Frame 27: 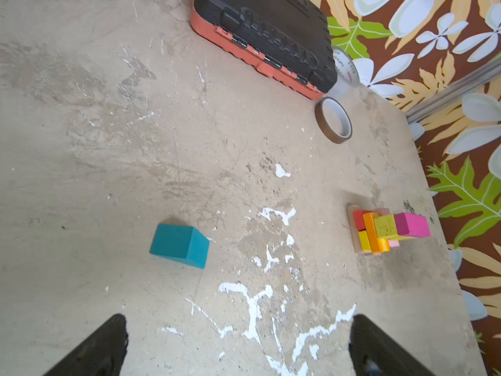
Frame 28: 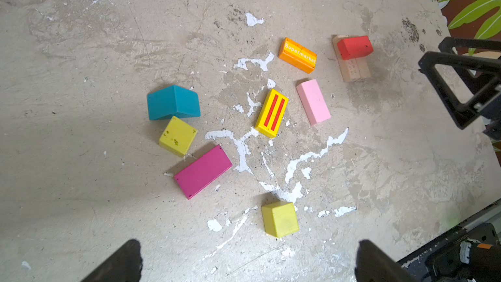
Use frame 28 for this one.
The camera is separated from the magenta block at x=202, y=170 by 244 mm.
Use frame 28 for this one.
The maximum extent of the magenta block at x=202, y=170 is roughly 60 mm.
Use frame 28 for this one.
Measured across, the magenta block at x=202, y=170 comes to 28 mm.
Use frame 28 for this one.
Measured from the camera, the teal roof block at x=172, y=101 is 237 mm away.
